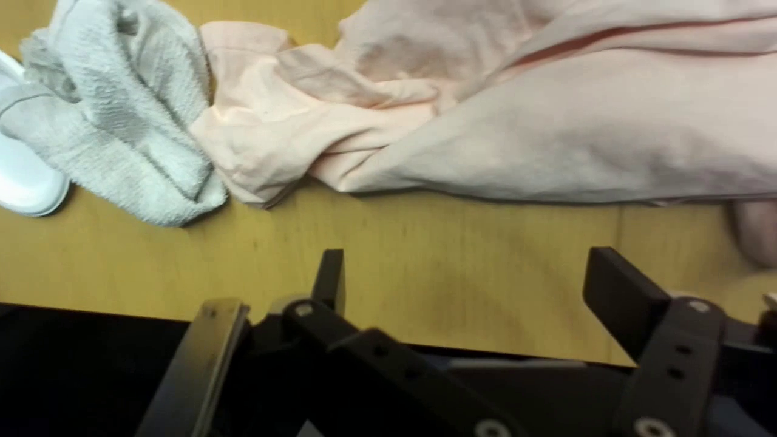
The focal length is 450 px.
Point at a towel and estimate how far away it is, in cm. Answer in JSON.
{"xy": [111, 99], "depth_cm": 35.8}
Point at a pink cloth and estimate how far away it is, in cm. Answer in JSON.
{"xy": [559, 101], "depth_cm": 25.1}
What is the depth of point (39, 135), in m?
0.356
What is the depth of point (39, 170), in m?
0.467
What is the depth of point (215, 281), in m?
0.446
